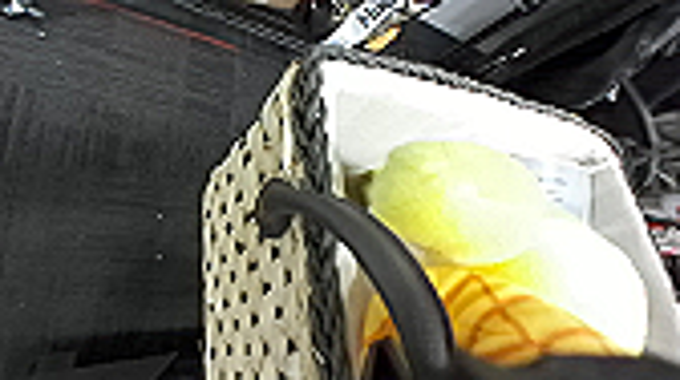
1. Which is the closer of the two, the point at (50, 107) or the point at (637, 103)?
point at (50, 107)
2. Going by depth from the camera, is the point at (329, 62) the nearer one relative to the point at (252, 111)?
yep
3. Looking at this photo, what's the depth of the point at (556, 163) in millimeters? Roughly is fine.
363
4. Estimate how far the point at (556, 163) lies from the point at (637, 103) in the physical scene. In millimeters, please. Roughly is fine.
738
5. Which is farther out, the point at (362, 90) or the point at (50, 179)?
point at (50, 179)
